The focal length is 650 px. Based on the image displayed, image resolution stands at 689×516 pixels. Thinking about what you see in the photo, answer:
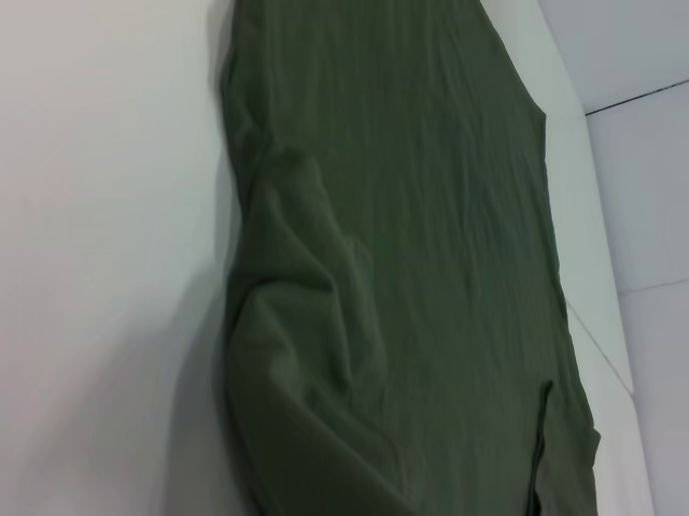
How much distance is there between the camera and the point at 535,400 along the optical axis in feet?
1.699

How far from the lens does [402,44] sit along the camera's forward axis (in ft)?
1.455

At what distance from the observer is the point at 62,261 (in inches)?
6.96

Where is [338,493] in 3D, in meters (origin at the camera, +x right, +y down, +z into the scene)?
(0.000, 0.078, 0.220)

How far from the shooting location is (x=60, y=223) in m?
0.180

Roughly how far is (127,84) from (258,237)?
0.221 feet

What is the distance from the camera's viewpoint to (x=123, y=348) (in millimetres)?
187

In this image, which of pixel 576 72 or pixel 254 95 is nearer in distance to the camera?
pixel 254 95

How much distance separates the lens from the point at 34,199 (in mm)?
174

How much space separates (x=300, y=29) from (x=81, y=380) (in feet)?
0.700

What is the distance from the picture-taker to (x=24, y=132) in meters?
0.176

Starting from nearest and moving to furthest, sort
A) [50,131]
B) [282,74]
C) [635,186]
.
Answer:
[50,131]
[282,74]
[635,186]

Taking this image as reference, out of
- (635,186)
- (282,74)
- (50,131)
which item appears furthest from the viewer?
(635,186)

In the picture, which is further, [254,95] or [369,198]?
[369,198]

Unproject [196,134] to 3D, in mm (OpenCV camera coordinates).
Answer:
(-51, -46, 239)

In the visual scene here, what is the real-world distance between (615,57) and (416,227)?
36.49 inches

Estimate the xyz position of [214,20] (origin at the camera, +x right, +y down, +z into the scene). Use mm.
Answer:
(-50, -98, 268)

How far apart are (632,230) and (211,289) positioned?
1031 millimetres

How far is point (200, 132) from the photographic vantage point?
24.2 centimetres

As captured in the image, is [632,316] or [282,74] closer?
[282,74]

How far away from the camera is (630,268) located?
1.075 metres

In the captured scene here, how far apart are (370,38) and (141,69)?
209mm

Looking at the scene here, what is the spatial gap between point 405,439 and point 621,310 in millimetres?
846
